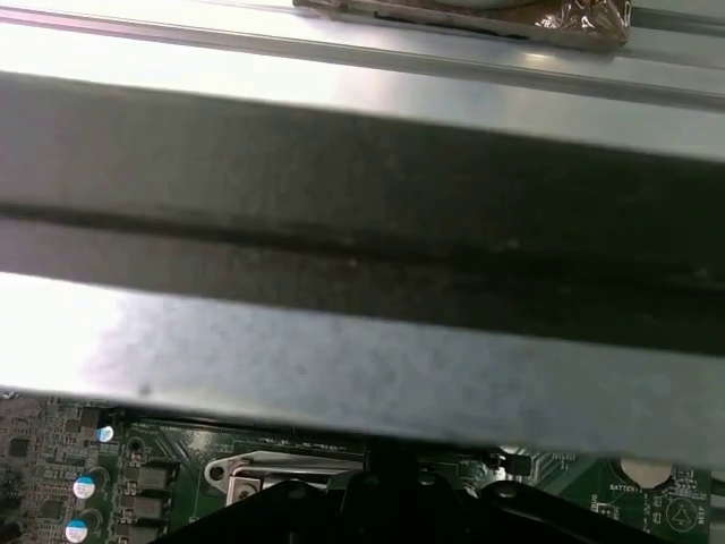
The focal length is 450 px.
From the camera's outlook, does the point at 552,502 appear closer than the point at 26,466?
Yes

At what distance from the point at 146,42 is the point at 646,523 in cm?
29.7

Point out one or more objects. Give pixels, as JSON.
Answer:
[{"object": "case wall", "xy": [363, 183]}]

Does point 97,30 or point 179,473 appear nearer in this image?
point 179,473

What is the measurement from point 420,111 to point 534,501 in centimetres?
17.1

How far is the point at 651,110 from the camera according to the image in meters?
0.215

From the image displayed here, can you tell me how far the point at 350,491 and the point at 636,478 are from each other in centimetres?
12.7

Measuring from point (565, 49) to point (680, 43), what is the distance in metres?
0.057

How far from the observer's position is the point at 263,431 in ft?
0.555

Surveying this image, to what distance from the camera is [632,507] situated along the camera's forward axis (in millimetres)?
171

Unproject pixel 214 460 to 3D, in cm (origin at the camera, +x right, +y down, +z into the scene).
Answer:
(-5.4, 6.8, 16.7)

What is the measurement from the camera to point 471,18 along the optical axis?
207 millimetres

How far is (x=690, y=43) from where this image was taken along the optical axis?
8.57 inches

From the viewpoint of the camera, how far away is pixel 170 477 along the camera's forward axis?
0.542ft

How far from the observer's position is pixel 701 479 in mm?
172

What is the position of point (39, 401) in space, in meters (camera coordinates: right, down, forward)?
(-0.121, 0.047, 0.168)

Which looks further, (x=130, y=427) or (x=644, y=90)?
(x=644, y=90)

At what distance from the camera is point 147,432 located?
16.8cm
